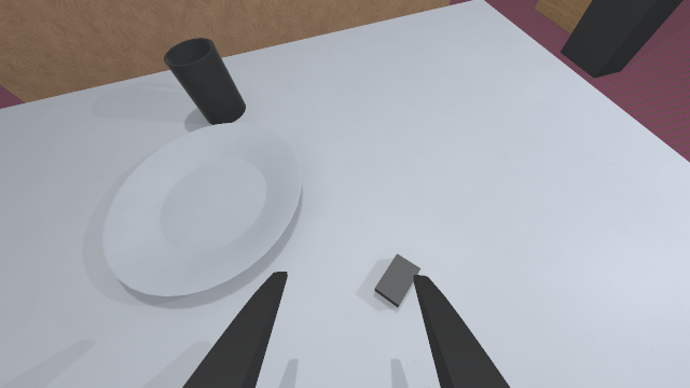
With respect to the gripper tips, the lateral displacement of the block seen at (397, 280) is 4.7 centimetres to the right.
With respect to the gripper tips, the lateral displacement of the plate seen at (202, 209) is 19.7 centimetres to the left.
With respect to the gripper tips, the lateral displacement of the mug seen at (206, 80) is 20.8 centimetres to the left.
With respect to the gripper tips, the lateral displacement of the point at (474, 319) is 12.0 centimetres to the right.
With respect to the gripper tips, the lateral displacement of the point at (513, 360) is 14.5 centimetres to the right.
